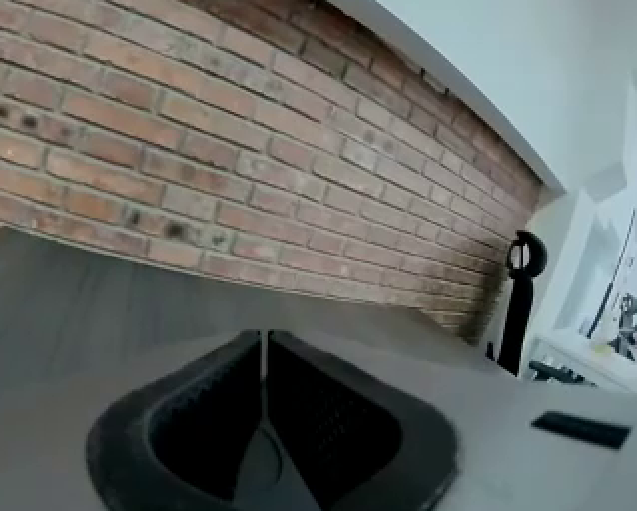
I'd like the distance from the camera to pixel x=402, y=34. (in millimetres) I'd say 548 mm.
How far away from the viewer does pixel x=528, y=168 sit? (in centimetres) Roughly 121.4 cm from the viewpoint.
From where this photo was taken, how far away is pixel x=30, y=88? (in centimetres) 32.1 cm from the camera.
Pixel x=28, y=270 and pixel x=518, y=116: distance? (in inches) Around 49.7 in.
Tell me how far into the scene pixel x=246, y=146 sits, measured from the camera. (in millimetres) 574 mm or so.
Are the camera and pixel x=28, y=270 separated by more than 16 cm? yes
